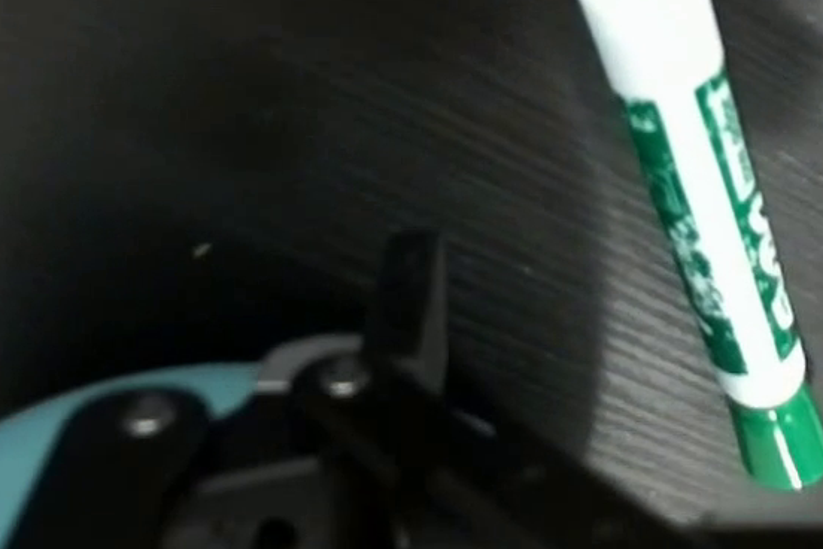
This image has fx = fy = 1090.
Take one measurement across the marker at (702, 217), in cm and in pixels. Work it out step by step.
Real size ≈ 1.6 cm
Opposite edges: (665, 231), (762, 197)
Size in the image = √((762 - 665)² + (231 - 197)²) = 103 px
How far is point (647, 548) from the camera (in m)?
0.084
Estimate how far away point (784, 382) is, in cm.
18.9
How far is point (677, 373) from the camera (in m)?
0.219
